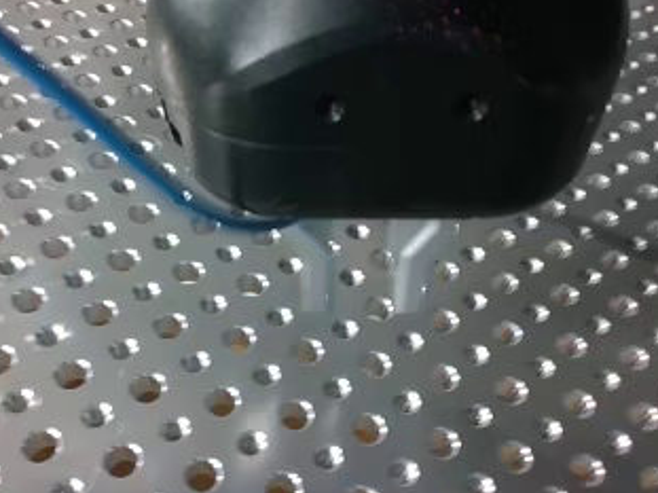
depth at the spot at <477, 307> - 20.4 cm
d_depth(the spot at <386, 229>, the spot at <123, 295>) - 3.3 cm
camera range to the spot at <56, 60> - 24.9 cm
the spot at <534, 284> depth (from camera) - 21.5 cm
